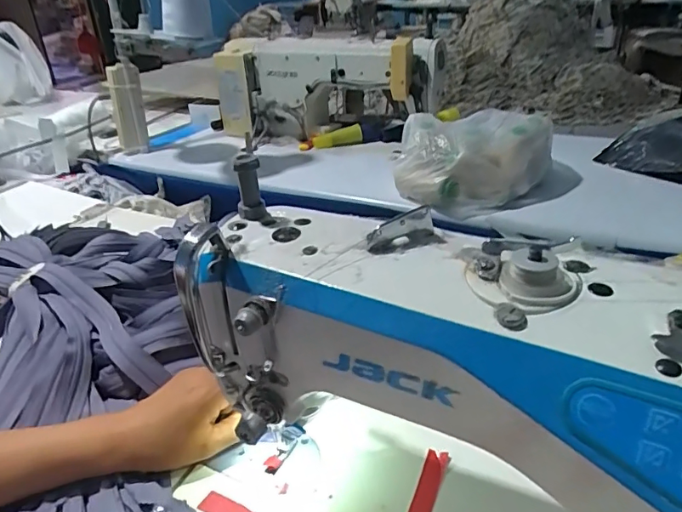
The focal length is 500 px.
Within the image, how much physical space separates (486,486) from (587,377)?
239mm

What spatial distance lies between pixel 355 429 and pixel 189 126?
1.145 meters

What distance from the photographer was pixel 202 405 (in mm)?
414

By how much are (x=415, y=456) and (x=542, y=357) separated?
0.804ft

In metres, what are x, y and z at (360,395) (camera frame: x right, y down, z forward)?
(0.011, 0.078, 0.277)

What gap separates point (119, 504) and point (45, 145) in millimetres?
997

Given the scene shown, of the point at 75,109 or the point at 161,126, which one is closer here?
the point at 75,109

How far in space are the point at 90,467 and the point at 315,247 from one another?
275 mm

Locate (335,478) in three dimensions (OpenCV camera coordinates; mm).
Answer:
(-5, 183, 411)

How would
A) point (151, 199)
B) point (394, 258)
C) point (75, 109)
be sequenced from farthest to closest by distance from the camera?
point (75, 109), point (151, 199), point (394, 258)

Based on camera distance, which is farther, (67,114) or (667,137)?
(67,114)

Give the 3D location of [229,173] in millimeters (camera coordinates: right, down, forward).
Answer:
(-238, -174, 1063)

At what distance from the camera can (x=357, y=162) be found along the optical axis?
1.121 meters

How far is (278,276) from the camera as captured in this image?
272 millimetres

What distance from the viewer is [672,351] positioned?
0.197 metres

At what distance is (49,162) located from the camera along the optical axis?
116.4cm

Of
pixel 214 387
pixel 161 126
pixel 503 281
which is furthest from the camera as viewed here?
pixel 161 126

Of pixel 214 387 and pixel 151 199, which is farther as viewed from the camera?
pixel 151 199

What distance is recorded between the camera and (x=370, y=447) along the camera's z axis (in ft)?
1.422

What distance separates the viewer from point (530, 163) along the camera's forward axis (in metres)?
0.852

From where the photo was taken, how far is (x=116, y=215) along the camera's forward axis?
0.896 m

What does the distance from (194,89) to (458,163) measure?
1018 millimetres

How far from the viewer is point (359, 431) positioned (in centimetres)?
45.2
